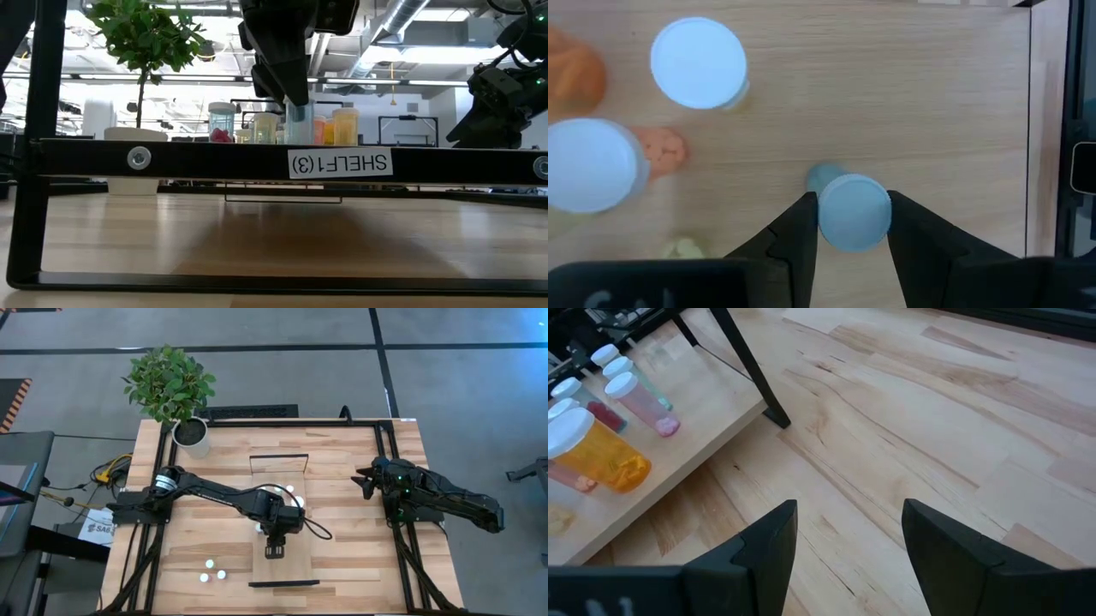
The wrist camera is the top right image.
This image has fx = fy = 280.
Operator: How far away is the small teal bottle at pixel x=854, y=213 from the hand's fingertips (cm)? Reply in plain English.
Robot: Measured at the fingertips, my distance to the small teal bottle at pixel x=854, y=213 is 1.6 cm.
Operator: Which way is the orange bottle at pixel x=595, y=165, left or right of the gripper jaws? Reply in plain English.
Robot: In this image, the orange bottle at pixel x=595, y=165 sits on the gripper's left.
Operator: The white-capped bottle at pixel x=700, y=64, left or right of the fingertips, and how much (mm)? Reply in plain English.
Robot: The left/right displacement of the white-capped bottle at pixel x=700, y=64 relative to the tool tip is 44 mm left.
